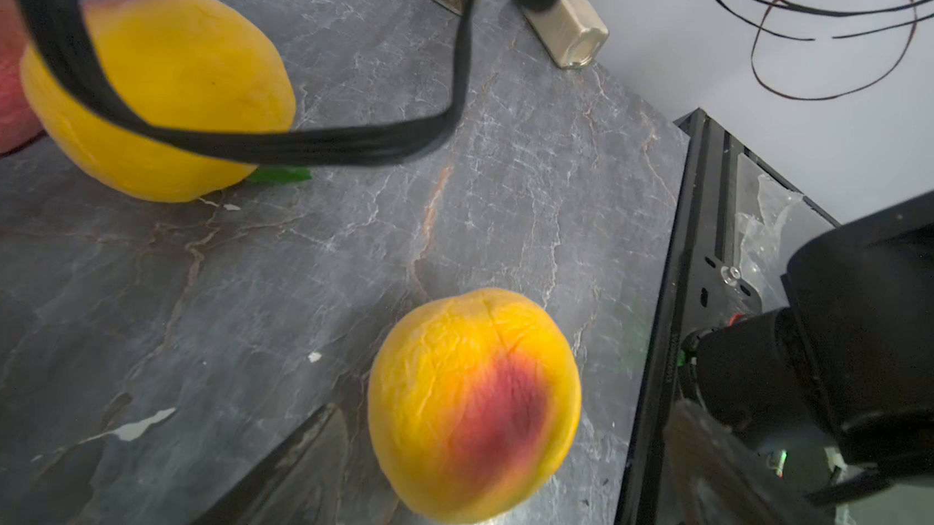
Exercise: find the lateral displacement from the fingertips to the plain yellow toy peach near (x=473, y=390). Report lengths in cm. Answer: 1.0 to the left
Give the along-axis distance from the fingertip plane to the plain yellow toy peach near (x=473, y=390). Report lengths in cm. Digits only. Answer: 1.5
